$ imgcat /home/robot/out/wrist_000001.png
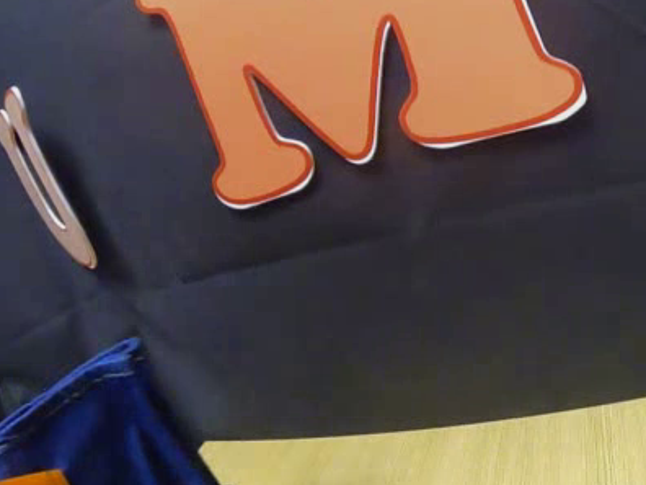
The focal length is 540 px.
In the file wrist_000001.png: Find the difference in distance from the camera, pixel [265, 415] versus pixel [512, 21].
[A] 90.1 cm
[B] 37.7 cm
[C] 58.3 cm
B

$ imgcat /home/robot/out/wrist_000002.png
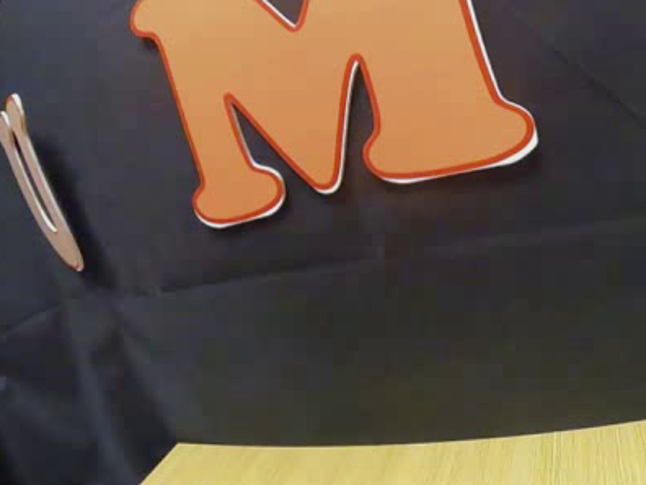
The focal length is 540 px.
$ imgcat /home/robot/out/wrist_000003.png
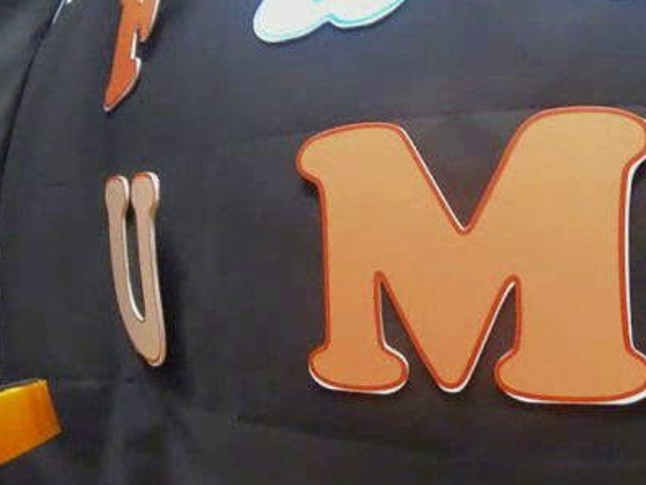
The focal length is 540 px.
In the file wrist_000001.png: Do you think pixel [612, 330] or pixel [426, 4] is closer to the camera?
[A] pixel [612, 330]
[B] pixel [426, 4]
B

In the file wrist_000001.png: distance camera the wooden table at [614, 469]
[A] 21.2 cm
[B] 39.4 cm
B

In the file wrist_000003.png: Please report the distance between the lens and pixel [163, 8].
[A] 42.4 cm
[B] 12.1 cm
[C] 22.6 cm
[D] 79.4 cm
D

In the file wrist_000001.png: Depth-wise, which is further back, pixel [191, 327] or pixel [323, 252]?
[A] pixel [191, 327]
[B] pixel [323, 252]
A

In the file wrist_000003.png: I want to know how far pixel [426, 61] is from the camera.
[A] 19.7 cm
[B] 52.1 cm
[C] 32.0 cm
B

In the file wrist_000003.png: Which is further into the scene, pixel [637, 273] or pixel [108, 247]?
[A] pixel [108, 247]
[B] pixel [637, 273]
A

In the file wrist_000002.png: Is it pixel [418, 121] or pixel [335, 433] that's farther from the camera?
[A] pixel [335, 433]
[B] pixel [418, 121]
A

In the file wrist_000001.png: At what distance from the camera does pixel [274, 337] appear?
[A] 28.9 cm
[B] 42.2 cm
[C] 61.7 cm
C

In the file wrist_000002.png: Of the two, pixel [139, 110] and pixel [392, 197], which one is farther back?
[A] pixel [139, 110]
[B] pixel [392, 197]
A

